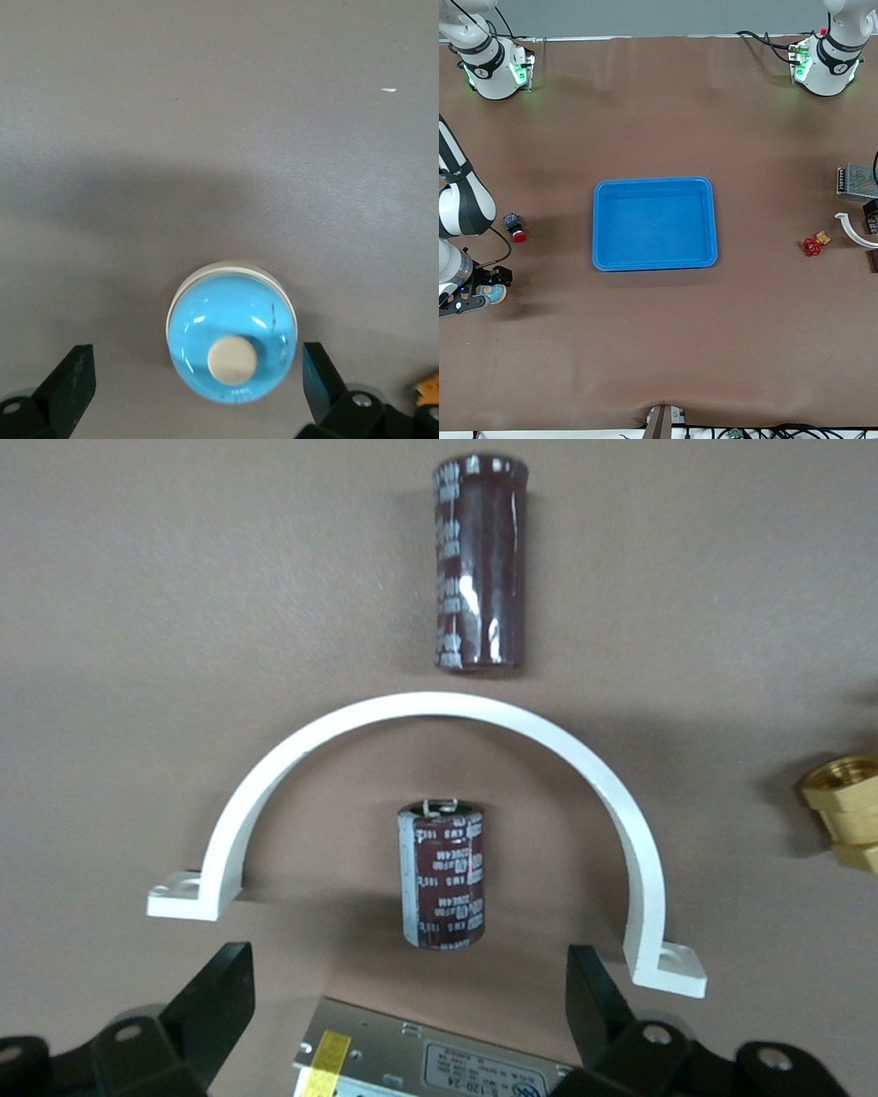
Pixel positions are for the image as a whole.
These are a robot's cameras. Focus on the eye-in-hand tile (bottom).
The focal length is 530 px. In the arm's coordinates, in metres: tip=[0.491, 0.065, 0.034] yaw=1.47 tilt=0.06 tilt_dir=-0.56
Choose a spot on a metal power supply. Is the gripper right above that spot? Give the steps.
Metal power supply: at (427, 1063)
Spot straight below the gripper: (415, 948)
Error right in the picture ≈ 0.002 m
Error up in the picture ≈ -0.051 m
Picture right, in the arm's axes = (cos(yaw), sin(yaw)) = (cos(1.47), sin(1.47)) = (0.101, 0.995)
Picture up, in the arm's axes = (-sin(yaw), cos(yaw)) = (-0.995, 0.101)
Move = error right × picture right + error up × picture up = 0.002 × (0.101, 0.995) + (-0.051) × (-0.995, 0.101) = (0.051, -0.003) m
Goal = tip + move = (0.491, 0.065) + (0.051, -0.003) = (0.542, 0.062) m
Length of the move = √(0.051² + (-0.003)²) = 0.051 m
Lined up (within 0.02 m)? 0.051 ≥ 0.02, so no
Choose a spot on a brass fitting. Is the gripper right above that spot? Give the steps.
Brass fitting: at (844, 809)
Spot straight below the gripper: (415, 948)
Error right in the picture ≈ 0.144 m
Error up in the picture ≈ 0.046 m
Picture right, in the arm's axes = (cos(yaw), sin(yaw)) = (cos(1.47), sin(1.47)) = (0.101, 0.995)
Picture up, in the arm's axes = (-sin(yaw), cos(yaw)) = (-0.995, 0.101)
Move = error right × picture right + error up × picture up = 0.144 × (0.101, 0.995) + 0.046 × (-0.995, 0.101) = (-0.031, 0.148) m
Goal = tip + move = (0.491, 0.065) + (-0.031, 0.148) = (0.460, 0.213) m
Length of the move = √((-0.031)² + 0.148²) = 0.151 m
Lined up (within 0.02 m)? 0.151 ≥ 0.02, so no
